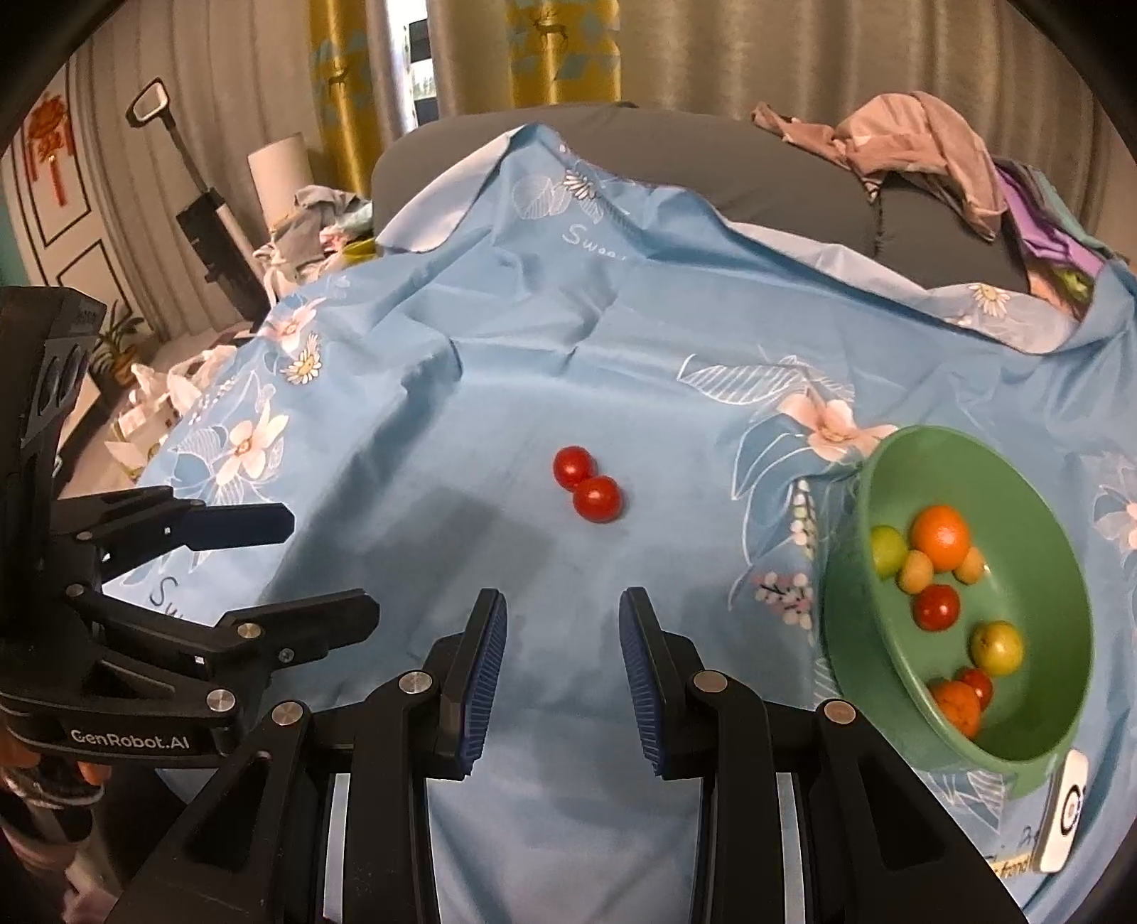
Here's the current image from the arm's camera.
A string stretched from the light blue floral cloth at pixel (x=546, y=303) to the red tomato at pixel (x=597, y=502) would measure 21.8cm.
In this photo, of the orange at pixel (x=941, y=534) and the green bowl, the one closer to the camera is the green bowl.
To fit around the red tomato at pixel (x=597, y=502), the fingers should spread 2.8cm.
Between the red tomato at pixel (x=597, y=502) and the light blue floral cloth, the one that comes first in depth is the red tomato.
